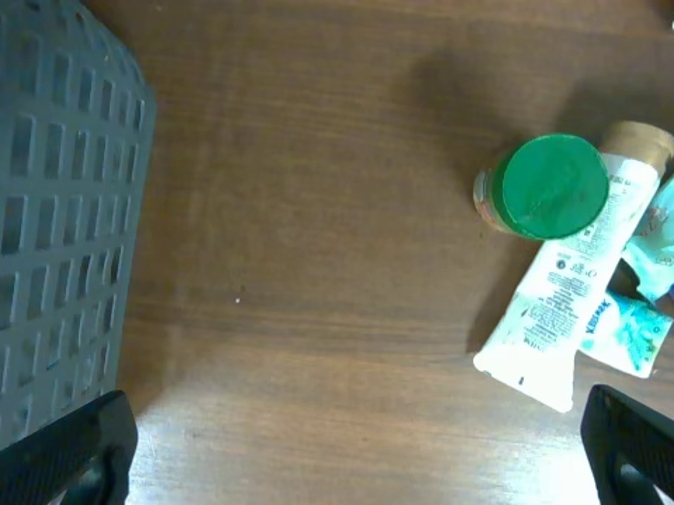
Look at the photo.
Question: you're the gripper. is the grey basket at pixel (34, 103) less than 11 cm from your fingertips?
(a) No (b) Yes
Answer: a

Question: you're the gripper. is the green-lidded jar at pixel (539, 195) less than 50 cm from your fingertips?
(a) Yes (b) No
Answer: a

